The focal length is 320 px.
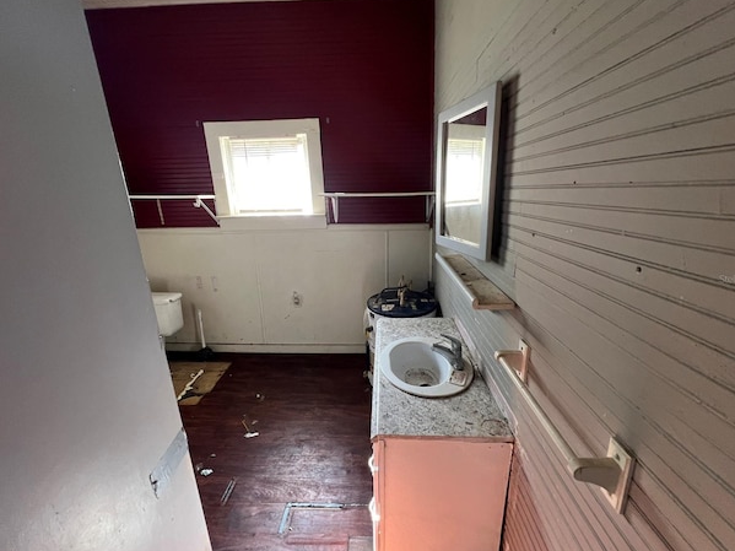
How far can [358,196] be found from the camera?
2.81 meters

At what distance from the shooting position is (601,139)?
62 centimetres

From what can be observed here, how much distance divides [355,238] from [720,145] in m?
2.60

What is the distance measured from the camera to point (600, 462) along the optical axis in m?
0.60

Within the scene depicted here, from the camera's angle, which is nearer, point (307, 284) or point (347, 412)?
point (347, 412)

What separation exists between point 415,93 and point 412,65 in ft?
0.65

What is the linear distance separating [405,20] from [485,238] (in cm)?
220

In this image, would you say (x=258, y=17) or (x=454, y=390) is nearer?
(x=454, y=390)

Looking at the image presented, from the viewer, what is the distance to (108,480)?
0.70m

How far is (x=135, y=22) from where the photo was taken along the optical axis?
254 centimetres

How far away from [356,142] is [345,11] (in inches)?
36.2

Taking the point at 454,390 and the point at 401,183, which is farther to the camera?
the point at 401,183

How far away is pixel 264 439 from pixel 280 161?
7.28 ft

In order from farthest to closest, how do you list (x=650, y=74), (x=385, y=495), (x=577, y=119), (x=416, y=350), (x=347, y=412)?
(x=347, y=412), (x=416, y=350), (x=385, y=495), (x=577, y=119), (x=650, y=74)

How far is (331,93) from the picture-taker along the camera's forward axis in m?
2.62

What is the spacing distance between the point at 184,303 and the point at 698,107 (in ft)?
12.0

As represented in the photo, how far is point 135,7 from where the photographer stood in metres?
2.51

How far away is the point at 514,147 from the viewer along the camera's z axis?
104 cm

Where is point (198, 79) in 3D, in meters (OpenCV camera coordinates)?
(-1.36, -1.58, 2.63)

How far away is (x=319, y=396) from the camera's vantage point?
262cm

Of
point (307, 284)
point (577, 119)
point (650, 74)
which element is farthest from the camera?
point (307, 284)

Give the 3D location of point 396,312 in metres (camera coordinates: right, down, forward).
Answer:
(0.21, 0.27, 2.28)

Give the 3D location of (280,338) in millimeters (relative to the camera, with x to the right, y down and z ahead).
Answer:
(-875, 636, 3248)
